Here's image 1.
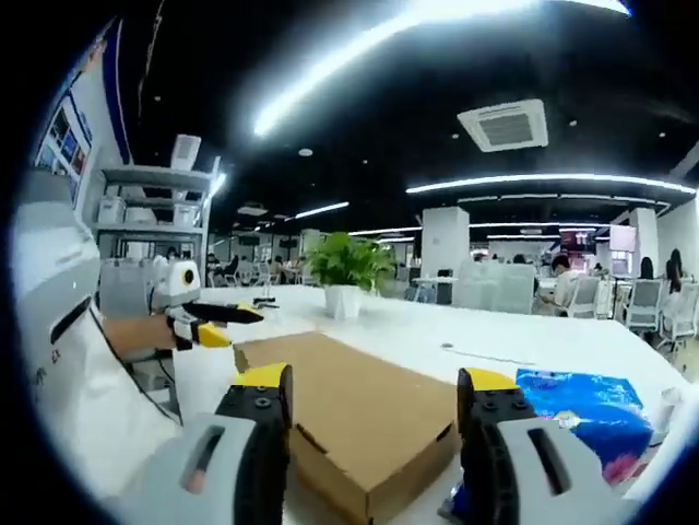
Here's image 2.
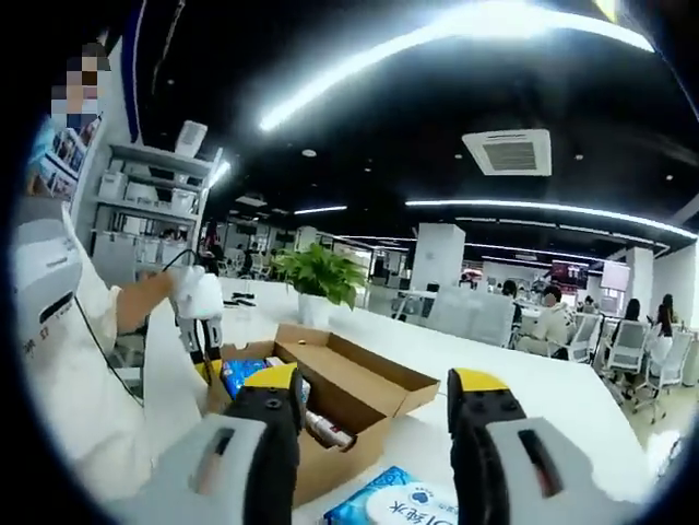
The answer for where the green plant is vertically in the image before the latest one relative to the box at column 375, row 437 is up.
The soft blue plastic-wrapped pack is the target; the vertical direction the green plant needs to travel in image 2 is down.
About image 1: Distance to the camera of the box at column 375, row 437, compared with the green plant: closer.
